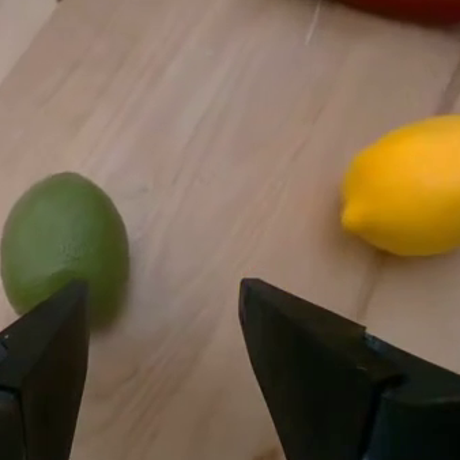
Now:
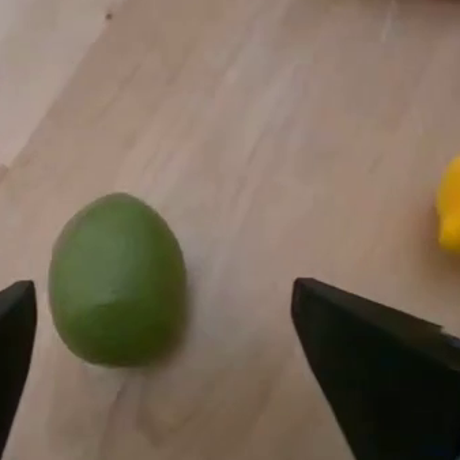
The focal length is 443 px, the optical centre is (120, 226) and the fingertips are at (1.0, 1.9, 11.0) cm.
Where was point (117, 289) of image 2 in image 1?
[66, 261]
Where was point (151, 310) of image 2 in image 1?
[97, 281]
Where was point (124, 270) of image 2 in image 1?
[74, 244]
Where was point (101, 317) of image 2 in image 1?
[50, 287]
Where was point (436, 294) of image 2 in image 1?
[338, 271]
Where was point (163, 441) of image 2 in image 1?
[105, 400]
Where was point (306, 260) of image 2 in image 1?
[233, 239]
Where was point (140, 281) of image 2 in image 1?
[89, 254]
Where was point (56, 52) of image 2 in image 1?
[5, 30]
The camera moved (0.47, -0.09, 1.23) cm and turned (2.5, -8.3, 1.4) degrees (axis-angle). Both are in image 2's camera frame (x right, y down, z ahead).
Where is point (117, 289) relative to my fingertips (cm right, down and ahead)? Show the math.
In image 1: (66, 261)
Lens distortion: small
Without the rotation = (66, 261) rotated by (-2.5, 8.3, -1.4) degrees = (131, 281)
Disparity in x = 131 - 117 = 14 px
Pixels from centre = 131 - 120 = 11 px
Depth = (focal length × move right - pixels from centre × move ahead) / disparity = (443 × 0.47 - 11 × 1.23) / 14 = (208.21 - 13.53) / 14 = 194.68 / 14 = 13.9 cm
Right of the camera = (x - centre x) × depth / focal length = (117 - 120) × 13.9 / 443 = -0.1 cm
Down from the camera = (y - centre y) × depth / focal length = (289 - 226) × 13.9 / 443 = 2.0 cm
Offset = (right, down, depth) - fingertips = (-0.1, 2.0, 13.9) - (1.0, 1.9, 11.0) = (-1.1, 0.1, 2.9) cm
Between the fingers? no
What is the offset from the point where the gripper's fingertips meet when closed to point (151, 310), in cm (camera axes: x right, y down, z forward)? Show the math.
In image 1: (97, 281)
Lens distortion: small
Without the rotation = (97, 281) rotated by (-2.5, 8.3, -1.4) degrees = (163, 301)
Disparity in x = 163 - 151 = 12 px
Pixels from centre = 163 - 120 = 43 px
Depth = (focal length × move right - pixels from centre × move ahead) / disparity = (443 × 0.47 - 43 × 1.23) / 12 = (208.21 - 52.89) / 12 = 155.32 / 12 = 12.9 cm
Right of the camera = (x - centre x) × depth / focal length = (151 - 120) × 12.9 / 443 = 0.9 cm
Down from the camera = (y - centre y) × depth / focal length = (310 - 226) × 12.9 / 443 = 2.4 cm
Offset = (right, down, depth) - fingertips = (0.9, 2.4, 12.9) - (1.0, 1.9, 11.0) = (-0.1, 0.5, 1.9) cm
Between the fingers? no
